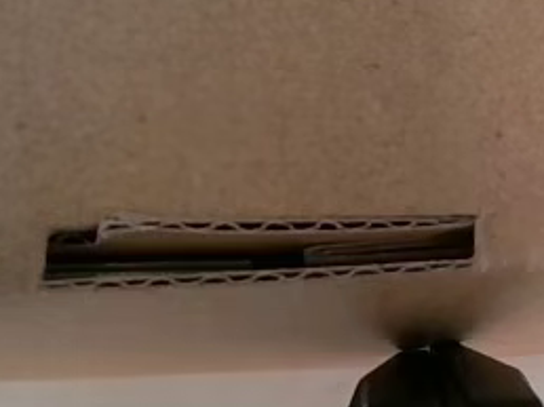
Query: between pixel (x=348, y=351) and pixel (x=256, y=72) which is further from camera
Tell me briefly.
Result: It's pixel (x=348, y=351).
Query: Depth estimate for pixel (x=355, y=321), please. Answer in centimeters. Tell me briefly.
Result: Estimated at 8.1 cm.
Query: Which is at less depth: pixel (x=182, y=397) or pixel (x=270, y=26)? Tell me briefly.
Result: The nearer one is pixel (x=270, y=26).
Query: Can you tell how far pixel (x=28, y=22) is from the camera? Answer in centimeters. Tell me briefly.
Result: Close to 6.5 cm.
Query: How much distance separates the camera from pixel (x=83, y=209)? Answer in centimeters. Tell me briefly.
Result: Around 6.1 cm.
